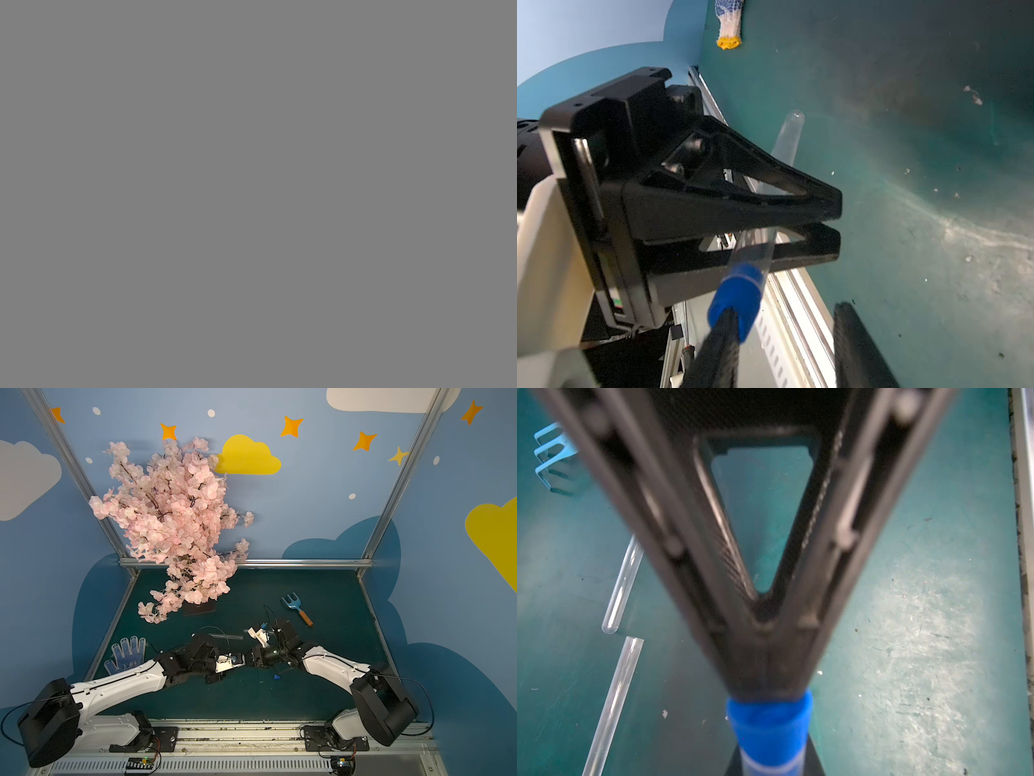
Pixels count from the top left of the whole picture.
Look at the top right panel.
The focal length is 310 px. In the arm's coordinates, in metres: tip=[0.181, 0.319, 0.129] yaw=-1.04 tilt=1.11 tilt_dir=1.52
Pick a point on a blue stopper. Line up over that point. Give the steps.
Blue stopper: at (737, 299)
Where the gripper would land: (781, 327)
Error right in the image ≈ -0.008 m
Error up in the image ≈ 0.007 m
Image right, in the arm's axes = (cos(yaw), sin(yaw)) = (cos(-1.04), sin(-1.04)) = (0.506, -0.862)
Image up, in the arm's axes = (-sin(yaw), cos(yaw)) = (0.862, 0.506)
Move = error right × image right + error up × image up = -0.008 × (0.506, -0.862) + 0.007 × (0.862, 0.506) = (0.002, 0.010) m
Target = tip + move = (0.181, 0.319) + (0.002, 0.010) = (0.183, 0.329) m
Length of the move = √(0.002² + 0.010²) = 0.010 m
Lined up before the move (within 0.02 m)? 0.010 < 0.02, so yes
